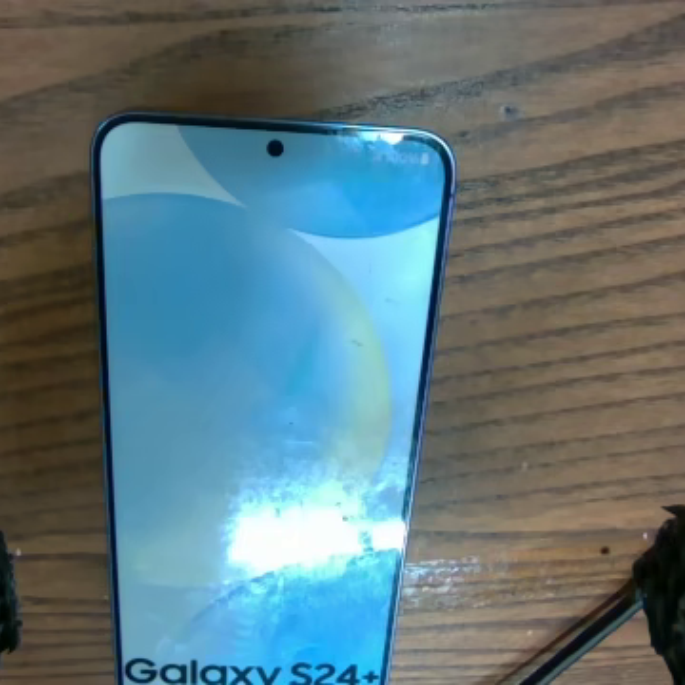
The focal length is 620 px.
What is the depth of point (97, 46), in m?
0.13
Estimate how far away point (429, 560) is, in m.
0.17
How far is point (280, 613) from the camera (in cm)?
16.5
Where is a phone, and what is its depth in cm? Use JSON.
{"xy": [271, 219], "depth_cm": 13.1}
